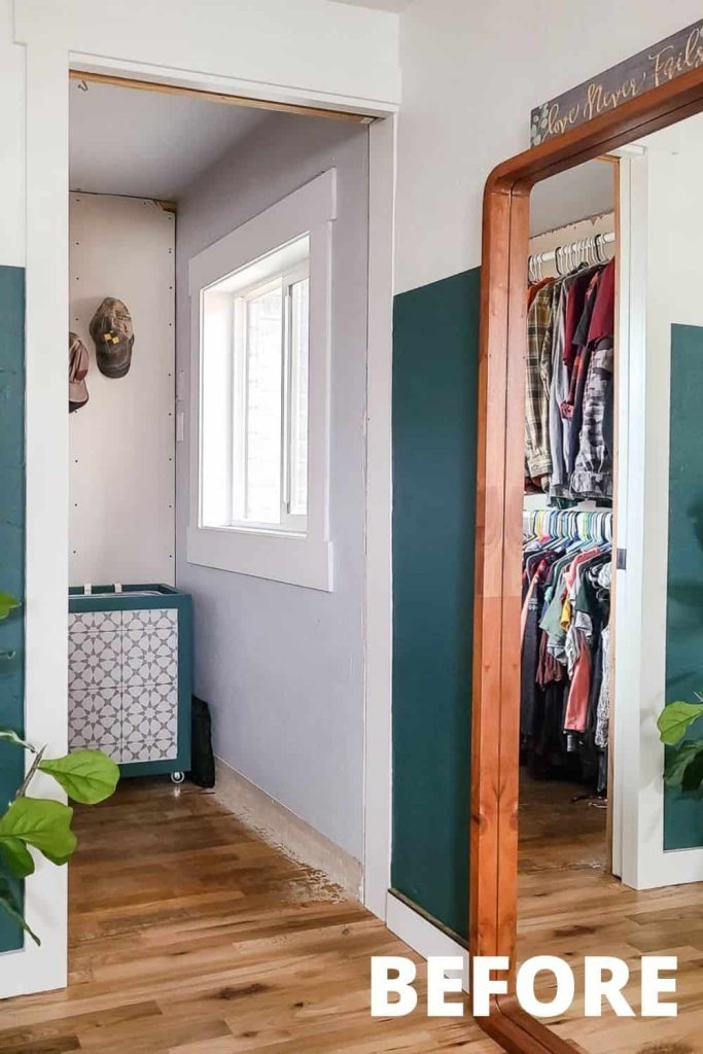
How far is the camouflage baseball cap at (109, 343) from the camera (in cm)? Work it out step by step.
Edge pixels: (105, 297), (120, 379)
Real size ≈ 33.6 cm
Apparent size = √((120 - 105)² + (379 - 297)²) = 83 px
Focal length ≈ 1120 px
Depth = focal length × real size / apparent size = 1120 × 33.6 / 83 = 453.4 cm
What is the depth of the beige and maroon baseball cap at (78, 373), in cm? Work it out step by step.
Edge pixels: (75, 333), (74, 412)
Real size ≈ 31.4 cm
Apparent size = √((75 - 74)² + (412 - 333)²) = 79 px
Depth = focal length × real size / apparent size = 1120 × 31.4 / 79 = 445.2 cm
